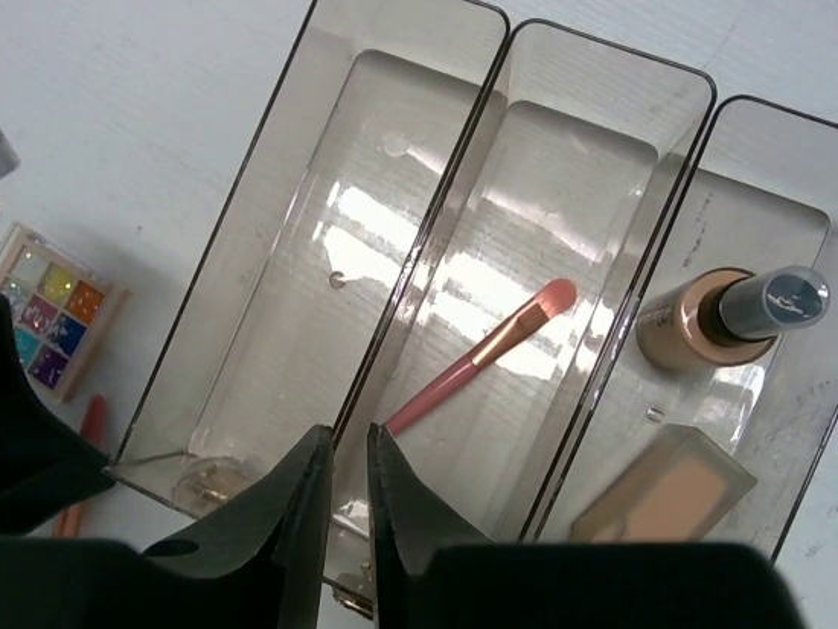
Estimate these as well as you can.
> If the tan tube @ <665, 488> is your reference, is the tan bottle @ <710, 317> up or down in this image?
Up.
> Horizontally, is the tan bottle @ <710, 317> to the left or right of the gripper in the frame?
Right.
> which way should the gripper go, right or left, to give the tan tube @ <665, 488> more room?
Left.
